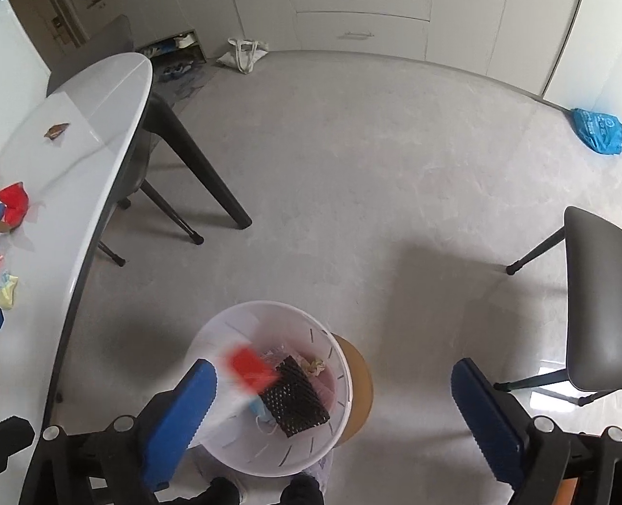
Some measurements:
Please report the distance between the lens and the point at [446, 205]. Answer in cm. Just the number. 106.6
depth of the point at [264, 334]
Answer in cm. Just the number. 50.8
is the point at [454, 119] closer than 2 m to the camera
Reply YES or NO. YES.
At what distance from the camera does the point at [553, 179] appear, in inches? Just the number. 42.1
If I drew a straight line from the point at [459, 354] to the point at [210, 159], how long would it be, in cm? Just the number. 134.9
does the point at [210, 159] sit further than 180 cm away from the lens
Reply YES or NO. NO.
